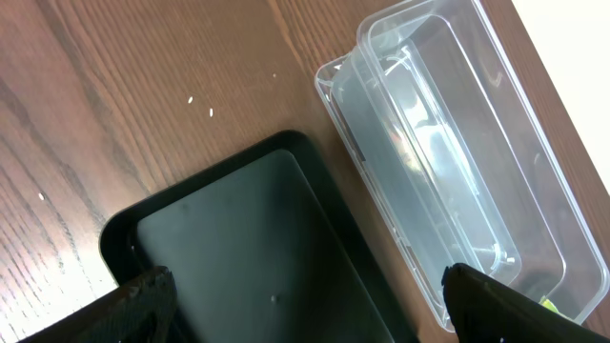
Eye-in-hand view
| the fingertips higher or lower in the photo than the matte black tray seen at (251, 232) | lower |
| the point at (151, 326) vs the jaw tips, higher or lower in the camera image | lower |
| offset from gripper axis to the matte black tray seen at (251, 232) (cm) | left: 5, then down: 11 |
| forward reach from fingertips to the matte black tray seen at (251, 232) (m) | 0.17 |
